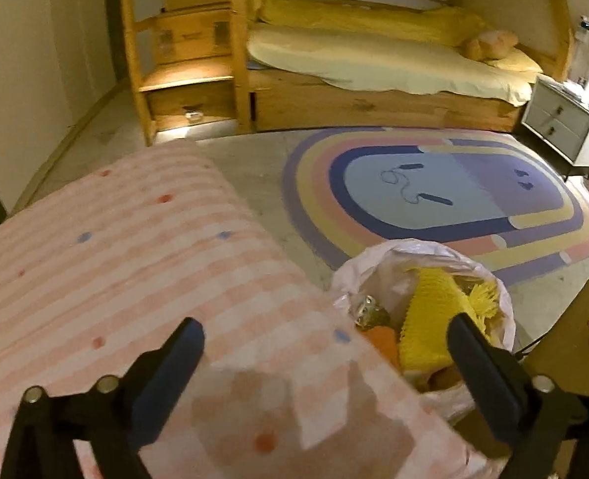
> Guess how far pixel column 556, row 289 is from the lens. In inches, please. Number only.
26.6
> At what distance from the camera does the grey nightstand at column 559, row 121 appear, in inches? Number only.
40.2
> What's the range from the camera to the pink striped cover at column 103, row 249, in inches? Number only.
9.7
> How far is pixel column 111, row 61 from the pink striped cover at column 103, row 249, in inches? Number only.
90.1
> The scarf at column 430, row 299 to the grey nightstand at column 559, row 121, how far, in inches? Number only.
57.4
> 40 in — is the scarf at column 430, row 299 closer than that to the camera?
Yep
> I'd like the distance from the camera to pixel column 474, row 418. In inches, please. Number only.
9.6
